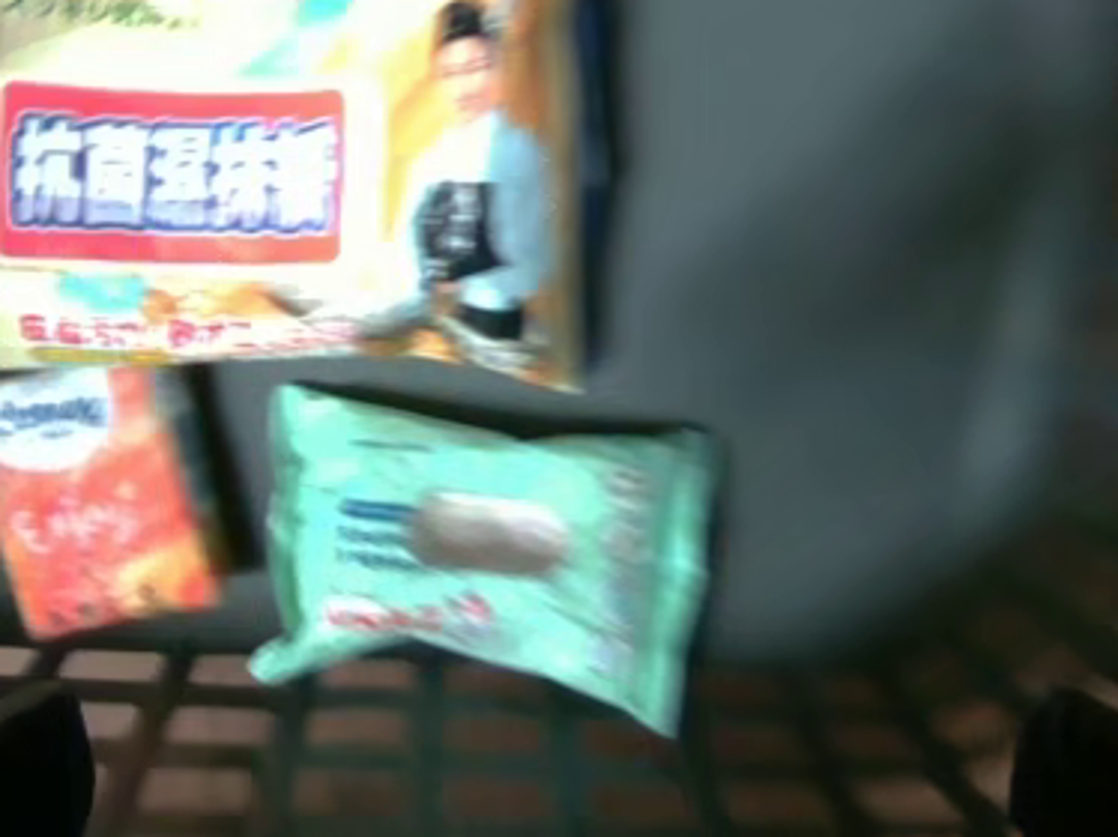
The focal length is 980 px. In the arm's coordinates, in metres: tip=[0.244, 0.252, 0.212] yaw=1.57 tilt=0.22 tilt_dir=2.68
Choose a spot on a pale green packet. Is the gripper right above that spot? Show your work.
Pale green packet: at (473, 542)
Where the gripper would land: (480, 369)
Gap right in the image ≈ -0.002 m
Gap up in the image ≈ -0.046 m
Image right, in the arm's axes = (cos(yaw), sin(yaw)) = (cos(1.57), sin(1.57)) = (0.001, 1.000)
Image up, in the arm's axes = (-sin(yaw), cos(yaw)) = (-1.000, 0.001)
Move = gap right * image right + gap up * image up = -0.002 * (0.001, 1.000) + (-0.046) * (-1.000, 0.001) = (0.046, -0.002) m
New position = tip + move = (0.244, 0.252) + (0.046, -0.002) = (0.290, 0.250) m
Length of the move = sqrt(0.046^2 + (-0.002)^2) = 0.046 m
Lined up (within 0.02 m)? 0.046 >= 0.02, so no
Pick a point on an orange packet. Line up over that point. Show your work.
Orange packet: at (91, 482)
Where the gripper would land: (480, 369)
Gap right in the image ≈ -0.103 m
Gap up in the image ≈ -0.031 m
Image right, in the arm's axes = (cos(yaw), sin(yaw)) = (cos(1.57), sin(1.57)) = (0.001, 1.000)
Image up, in the arm's axes = (-sin(yaw), cos(yaw)) = (-1.000, 0.001)
Move = gap right * image right + gap up * image up = -0.103 * (0.001, 1.000) + (-0.031) * (-1.000, 0.001) = (0.031, -0.103) m
New position = tip + move = (0.244, 0.252) + (0.031, -0.103) = (0.275, 0.149) m
Length of the move = sqrt(0.031^2 + (-0.103)^2) = 0.108 m
Lined up before moving (within 0.02 m)? 0.108 >= 0.02, so no
